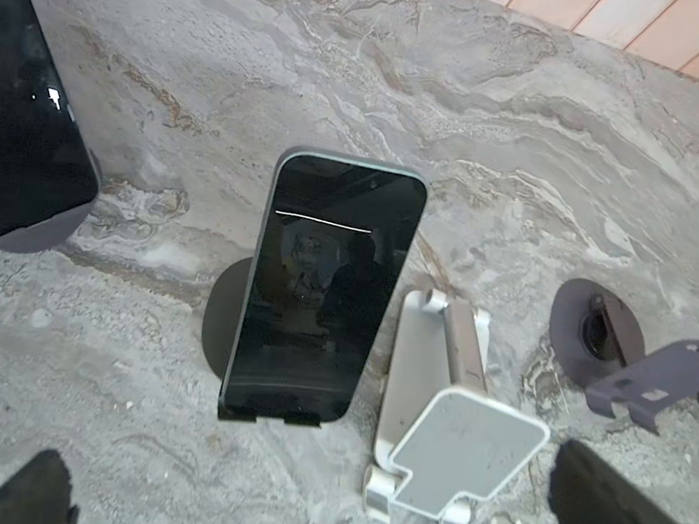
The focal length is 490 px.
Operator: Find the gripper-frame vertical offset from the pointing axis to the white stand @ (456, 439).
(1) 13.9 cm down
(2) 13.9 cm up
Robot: (1) 13.9 cm down
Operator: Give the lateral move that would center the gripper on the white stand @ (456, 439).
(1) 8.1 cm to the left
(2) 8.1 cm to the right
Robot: (2) 8.1 cm to the right
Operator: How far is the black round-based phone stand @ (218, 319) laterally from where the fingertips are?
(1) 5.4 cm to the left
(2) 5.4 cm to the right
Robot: (1) 5.4 cm to the left
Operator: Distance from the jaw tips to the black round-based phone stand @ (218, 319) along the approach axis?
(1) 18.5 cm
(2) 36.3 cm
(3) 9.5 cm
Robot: (1) 18.5 cm
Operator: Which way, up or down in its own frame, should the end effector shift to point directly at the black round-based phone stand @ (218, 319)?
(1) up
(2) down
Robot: (2) down
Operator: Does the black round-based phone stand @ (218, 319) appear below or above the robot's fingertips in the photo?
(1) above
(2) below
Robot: (1) above
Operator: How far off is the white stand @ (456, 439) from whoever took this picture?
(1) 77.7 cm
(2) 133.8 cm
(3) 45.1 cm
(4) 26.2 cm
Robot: (4) 26.2 cm
